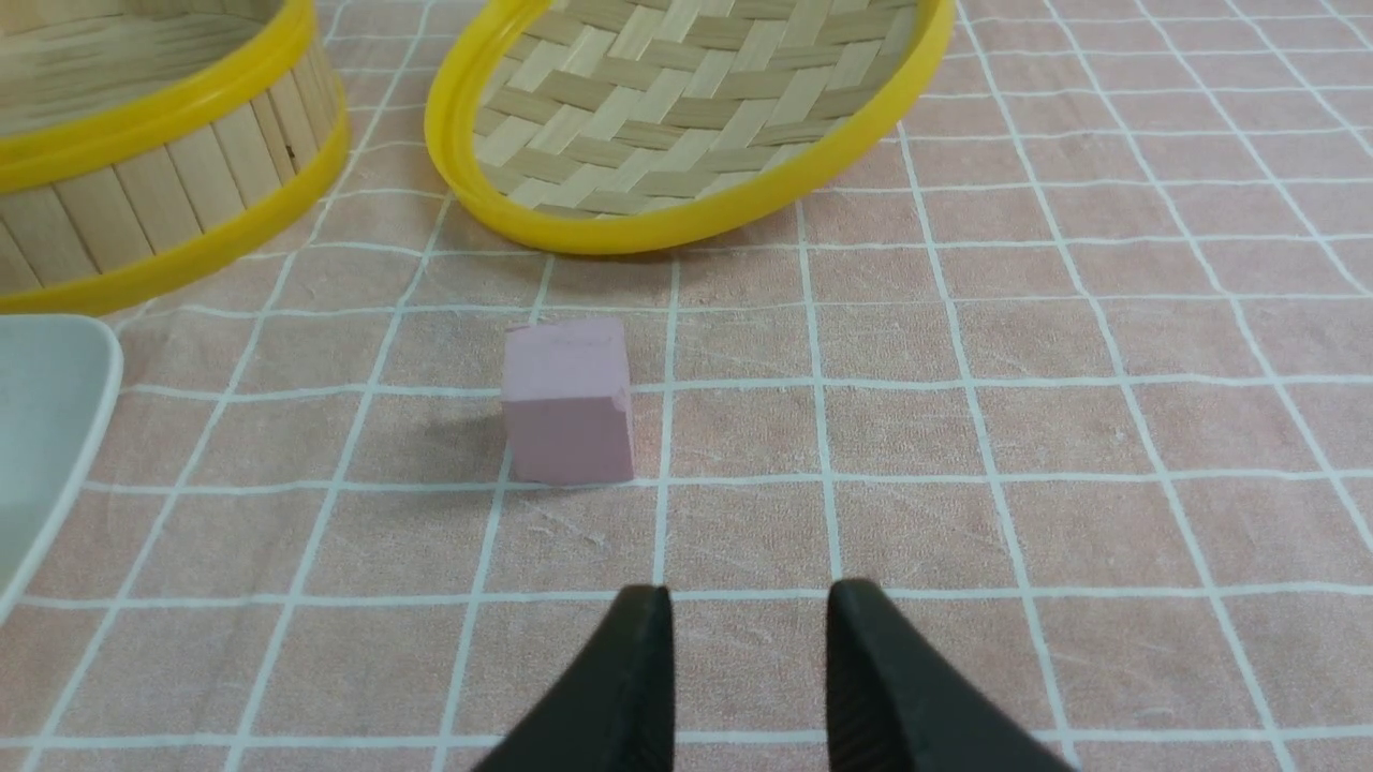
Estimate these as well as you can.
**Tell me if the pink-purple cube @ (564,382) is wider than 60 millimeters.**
no

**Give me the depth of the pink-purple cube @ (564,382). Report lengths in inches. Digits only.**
10.4

